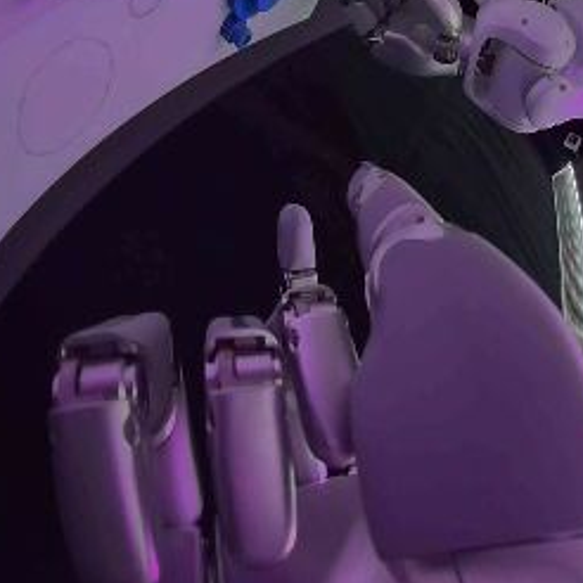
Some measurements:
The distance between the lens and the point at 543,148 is 1.890 metres.
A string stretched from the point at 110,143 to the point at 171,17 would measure 0.091 metres.
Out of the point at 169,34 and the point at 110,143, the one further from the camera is the point at 110,143.
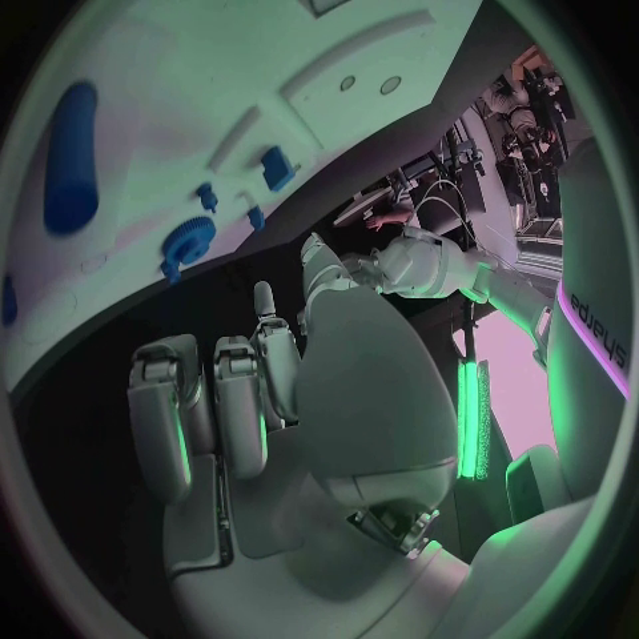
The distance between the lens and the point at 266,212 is 0.261 metres.
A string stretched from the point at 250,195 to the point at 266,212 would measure 0.082 metres.
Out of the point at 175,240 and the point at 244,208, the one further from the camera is the point at 244,208.
